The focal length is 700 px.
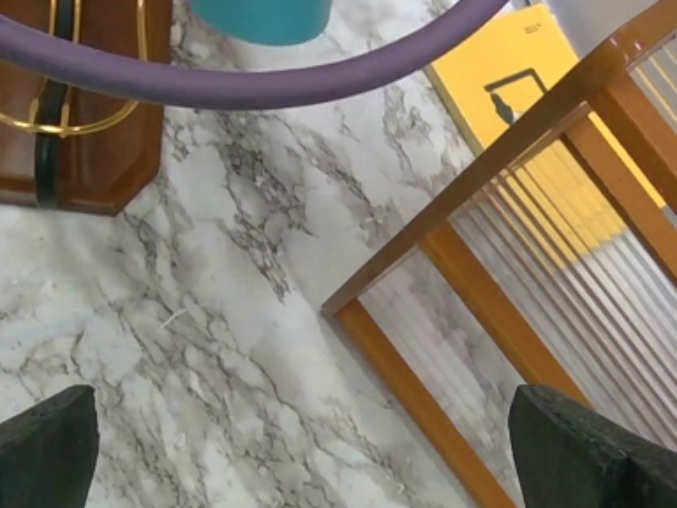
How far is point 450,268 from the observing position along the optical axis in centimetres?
34.7

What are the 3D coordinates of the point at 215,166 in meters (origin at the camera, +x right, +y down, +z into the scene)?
(-0.087, -0.062, 0.502)

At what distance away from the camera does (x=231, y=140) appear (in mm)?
513

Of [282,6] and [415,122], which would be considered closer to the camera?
[282,6]

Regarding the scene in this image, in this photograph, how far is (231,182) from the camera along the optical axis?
0.502 meters

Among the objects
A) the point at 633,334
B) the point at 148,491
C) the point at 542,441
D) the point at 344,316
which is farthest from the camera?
the point at 633,334

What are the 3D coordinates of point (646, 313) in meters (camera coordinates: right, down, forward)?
(0.258, 0.050, 0.578)

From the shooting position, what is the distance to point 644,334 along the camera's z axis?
0.571m

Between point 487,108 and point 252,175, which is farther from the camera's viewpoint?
point 487,108

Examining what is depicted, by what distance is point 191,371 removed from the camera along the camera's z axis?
1.463 feet

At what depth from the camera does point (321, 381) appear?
472 mm

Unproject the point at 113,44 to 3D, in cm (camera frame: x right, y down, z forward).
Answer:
(-15.6, -14.4, 49.1)

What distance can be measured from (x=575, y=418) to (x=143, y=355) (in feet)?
1.196

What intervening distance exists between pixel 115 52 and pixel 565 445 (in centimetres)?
45.5

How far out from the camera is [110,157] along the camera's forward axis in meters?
0.462

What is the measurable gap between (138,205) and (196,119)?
81 millimetres

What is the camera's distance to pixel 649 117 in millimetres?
231

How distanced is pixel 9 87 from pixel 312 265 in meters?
0.231

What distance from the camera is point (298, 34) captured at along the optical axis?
1.486 ft

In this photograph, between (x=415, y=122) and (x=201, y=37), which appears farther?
(x=415, y=122)

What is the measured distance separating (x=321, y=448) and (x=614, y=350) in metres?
0.260

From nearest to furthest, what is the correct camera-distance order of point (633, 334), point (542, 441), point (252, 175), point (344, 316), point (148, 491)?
1. point (542, 441)
2. point (148, 491)
3. point (344, 316)
4. point (252, 175)
5. point (633, 334)

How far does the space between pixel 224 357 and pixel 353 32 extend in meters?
0.294
